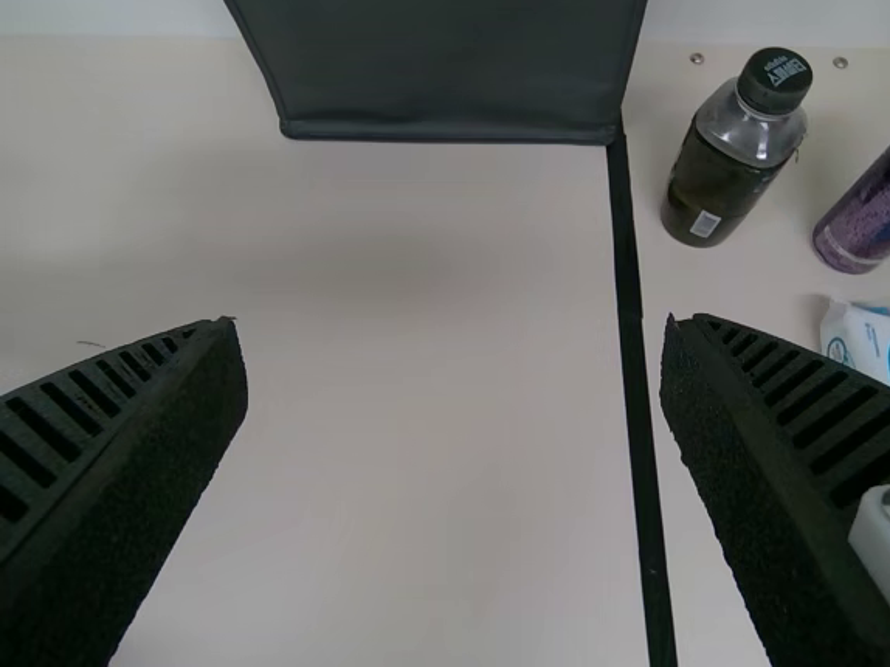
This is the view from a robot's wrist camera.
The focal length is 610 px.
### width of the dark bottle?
68 mm

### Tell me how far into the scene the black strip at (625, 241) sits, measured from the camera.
504 mm

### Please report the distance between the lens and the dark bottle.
389 mm

